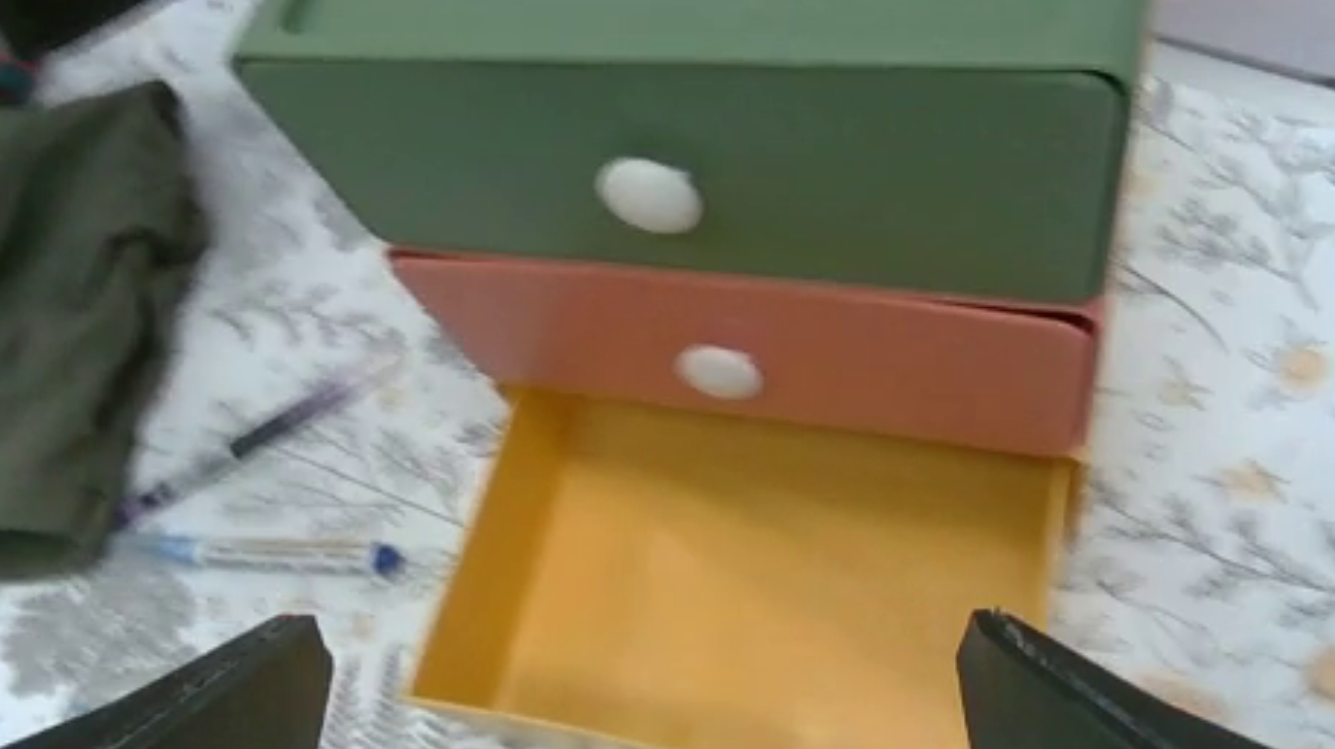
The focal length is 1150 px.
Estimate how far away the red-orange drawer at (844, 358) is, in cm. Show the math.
True size ≈ 18.3 cm
Edges: (423, 303), (1088, 390)
Size in the image = √((1088 - 423)² + (390 - 303)²) = 671 px
Distance from the camera = focal length × true size / size in the image = 1150 × 18.3 / 671 = 31.4 cm
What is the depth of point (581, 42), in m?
0.221
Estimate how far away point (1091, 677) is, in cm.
11.8
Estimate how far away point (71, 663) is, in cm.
47.1
